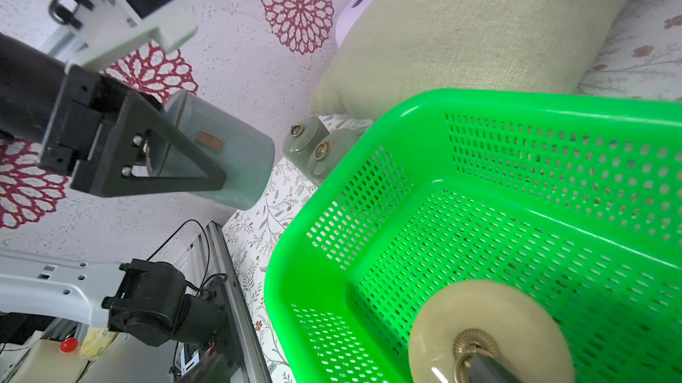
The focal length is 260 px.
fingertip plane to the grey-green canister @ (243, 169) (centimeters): 15
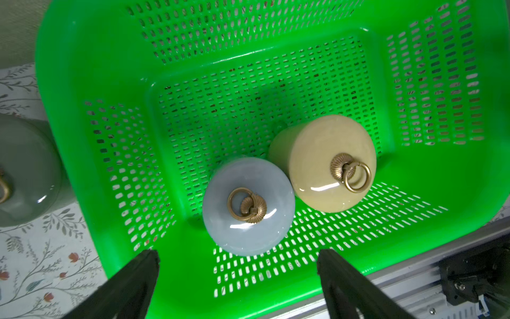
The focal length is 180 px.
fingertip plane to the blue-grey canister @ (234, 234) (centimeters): 4
